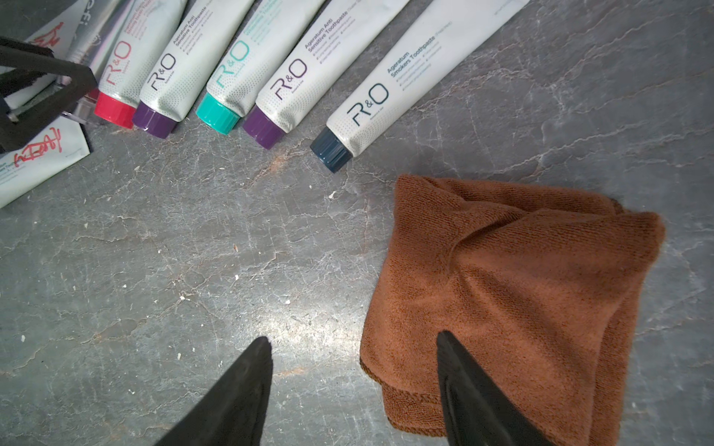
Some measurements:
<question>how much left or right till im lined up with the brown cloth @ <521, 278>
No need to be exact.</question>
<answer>It's 4 in right.</answer>
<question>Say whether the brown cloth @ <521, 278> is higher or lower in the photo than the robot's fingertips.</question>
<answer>In the photo, the brown cloth @ <521, 278> appears higher than the robot's fingertips.</answer>
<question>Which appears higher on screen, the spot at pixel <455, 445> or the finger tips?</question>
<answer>The finger tips are higher in the picture.</answer>
